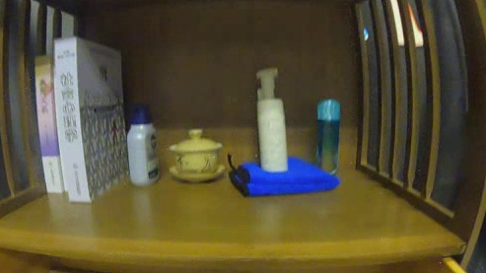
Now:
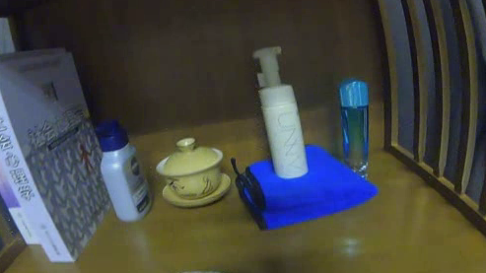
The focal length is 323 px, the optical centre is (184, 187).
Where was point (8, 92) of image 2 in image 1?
[80, 59]
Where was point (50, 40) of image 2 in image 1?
[103, 41]
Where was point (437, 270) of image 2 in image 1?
[382, 225]
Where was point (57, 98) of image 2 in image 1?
[107, 79]
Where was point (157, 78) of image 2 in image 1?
[181, 86]
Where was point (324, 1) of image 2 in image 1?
[320, 43]
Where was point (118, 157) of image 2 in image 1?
[143, 130]
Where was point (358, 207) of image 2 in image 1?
[323, 192]
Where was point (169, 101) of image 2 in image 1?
[186, 104]
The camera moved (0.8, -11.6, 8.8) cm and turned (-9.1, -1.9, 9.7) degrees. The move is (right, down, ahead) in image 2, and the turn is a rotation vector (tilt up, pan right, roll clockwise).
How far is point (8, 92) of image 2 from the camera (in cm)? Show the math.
Same point in image 1: (80, 59)
Lens distortion: too large to triangulate
Depth ~ 25.5 cm
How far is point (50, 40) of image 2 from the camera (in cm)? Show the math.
Same point in image 1: (103, 41)
Lens distortion: too large to triangulate
Depth ~ 41.0 cm
